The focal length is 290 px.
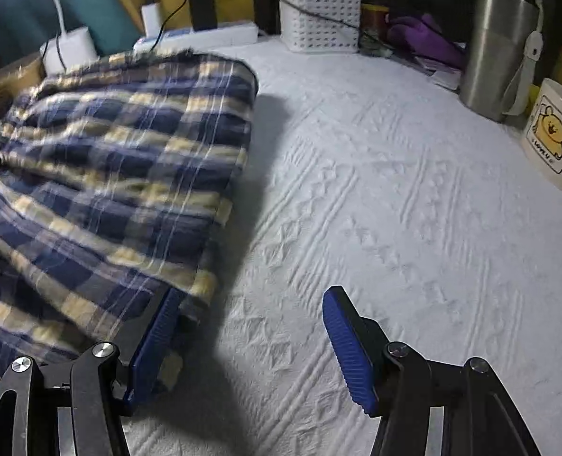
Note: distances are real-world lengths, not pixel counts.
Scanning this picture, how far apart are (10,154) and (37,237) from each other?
116 millimetres

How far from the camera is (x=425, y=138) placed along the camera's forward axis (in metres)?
0.22

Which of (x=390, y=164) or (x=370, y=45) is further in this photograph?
(x=370, y=45)

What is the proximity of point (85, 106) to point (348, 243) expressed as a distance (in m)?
0.22

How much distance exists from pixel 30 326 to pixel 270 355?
0.13 meters

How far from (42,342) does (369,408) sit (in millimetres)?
146

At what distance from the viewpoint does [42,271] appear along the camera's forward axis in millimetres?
106

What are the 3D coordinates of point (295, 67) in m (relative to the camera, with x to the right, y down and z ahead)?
(0.021, -0.190, 0.309)

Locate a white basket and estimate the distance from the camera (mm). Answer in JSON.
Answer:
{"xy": [320, 8], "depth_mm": 289}

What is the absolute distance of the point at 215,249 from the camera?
15.0cm

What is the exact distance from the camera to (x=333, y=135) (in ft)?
0.72

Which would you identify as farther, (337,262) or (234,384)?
(337,262)

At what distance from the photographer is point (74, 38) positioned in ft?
0.97

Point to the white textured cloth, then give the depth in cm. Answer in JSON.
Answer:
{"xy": [419, 225], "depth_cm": 16.7}

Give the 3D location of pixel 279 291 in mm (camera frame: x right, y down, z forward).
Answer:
(0, 31, 143)

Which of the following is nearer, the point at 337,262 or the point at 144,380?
the point at 144,380

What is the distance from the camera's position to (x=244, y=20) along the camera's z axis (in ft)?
1.27

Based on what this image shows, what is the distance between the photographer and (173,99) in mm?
197

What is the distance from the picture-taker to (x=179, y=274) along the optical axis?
0.13 meters
